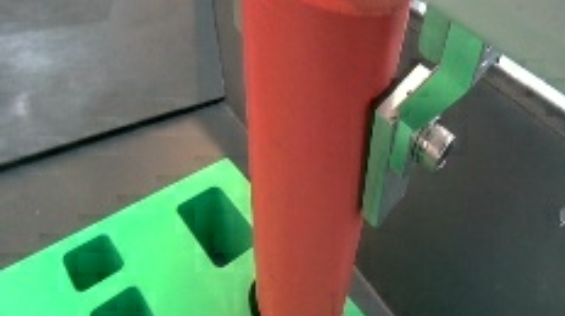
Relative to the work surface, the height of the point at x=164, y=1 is 6.4 cm.
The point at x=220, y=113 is 0.0 cm above the work surface.
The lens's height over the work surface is 22.9 cm.
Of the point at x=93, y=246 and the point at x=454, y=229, the point at x=454, y=229 is higher.
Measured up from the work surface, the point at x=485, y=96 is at 12.9 cm.
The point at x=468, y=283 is 5.1 cm above the work surface.
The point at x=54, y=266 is 4.7 cm above the work surface.
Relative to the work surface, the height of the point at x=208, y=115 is 0.0 cm.
